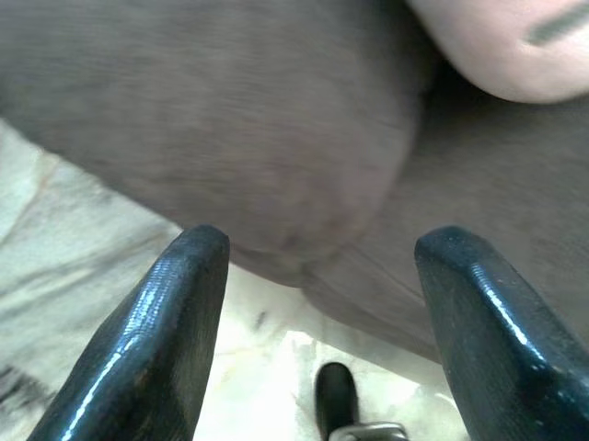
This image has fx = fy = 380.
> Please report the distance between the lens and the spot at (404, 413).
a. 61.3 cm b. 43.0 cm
a
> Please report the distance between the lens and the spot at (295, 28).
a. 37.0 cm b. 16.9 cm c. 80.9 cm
b
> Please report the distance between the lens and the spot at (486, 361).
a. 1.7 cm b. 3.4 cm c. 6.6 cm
c
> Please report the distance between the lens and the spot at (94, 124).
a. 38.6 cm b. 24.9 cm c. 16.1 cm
c
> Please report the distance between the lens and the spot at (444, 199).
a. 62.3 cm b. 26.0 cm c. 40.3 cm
b
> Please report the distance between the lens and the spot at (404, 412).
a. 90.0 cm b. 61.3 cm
b
